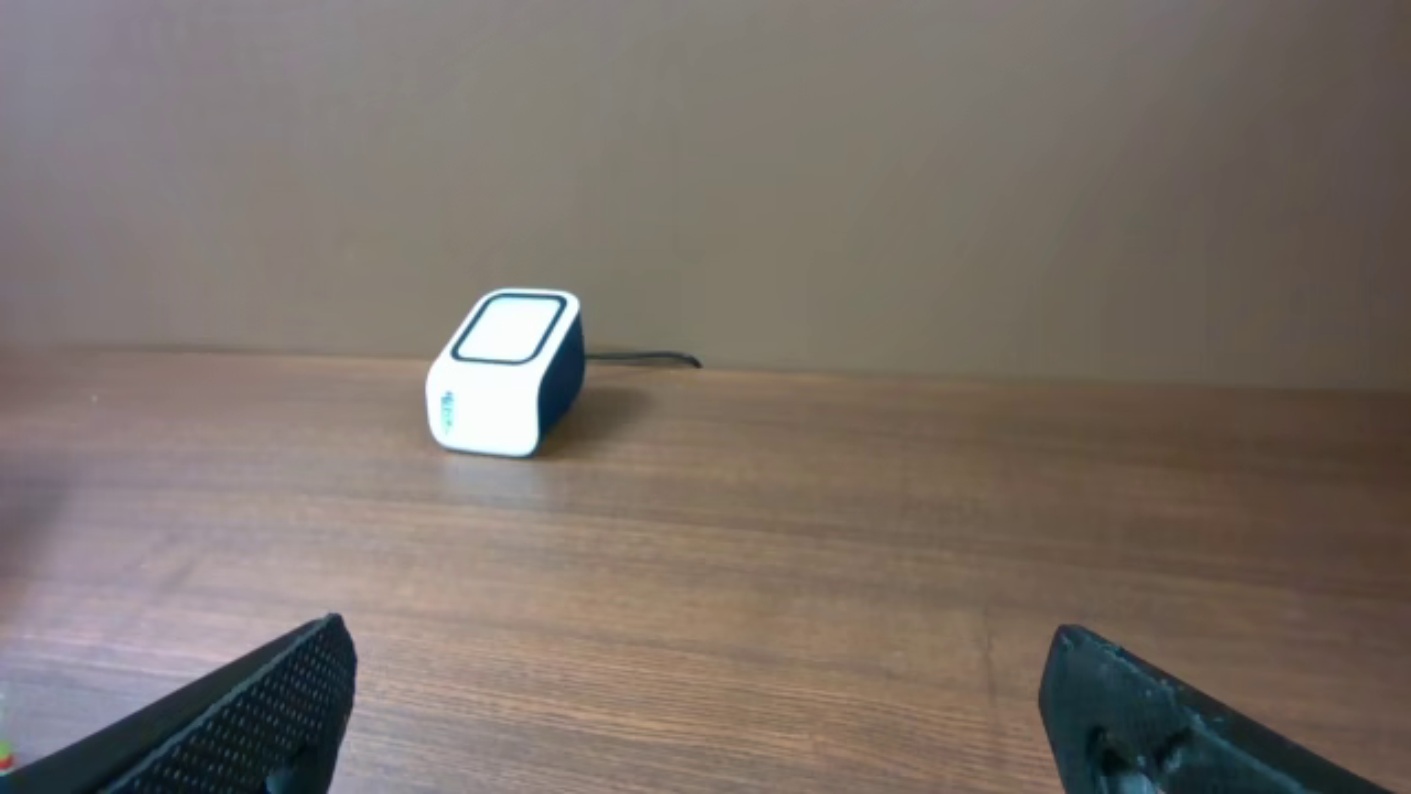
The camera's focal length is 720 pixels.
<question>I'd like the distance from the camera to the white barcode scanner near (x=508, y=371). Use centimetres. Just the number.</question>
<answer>49.9</answer>
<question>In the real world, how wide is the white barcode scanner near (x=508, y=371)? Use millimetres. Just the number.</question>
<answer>111</answer>
